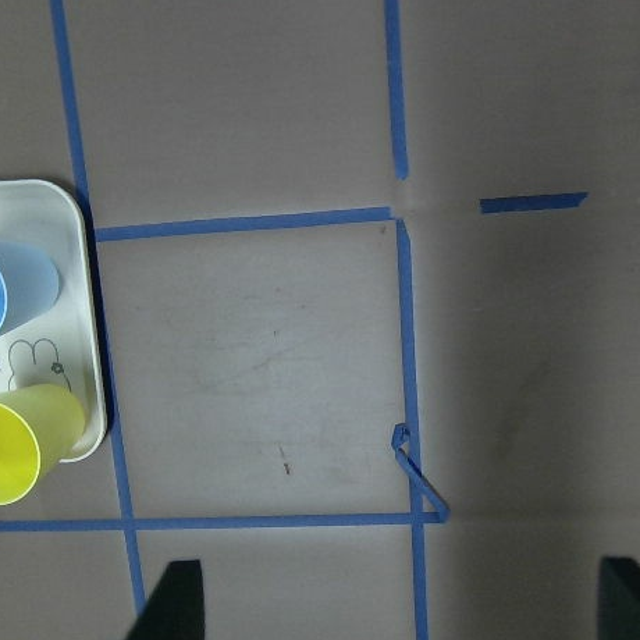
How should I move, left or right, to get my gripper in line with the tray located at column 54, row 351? Going by the photo, left.
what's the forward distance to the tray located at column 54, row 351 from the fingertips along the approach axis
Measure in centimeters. About 35.4 cm, forward only.
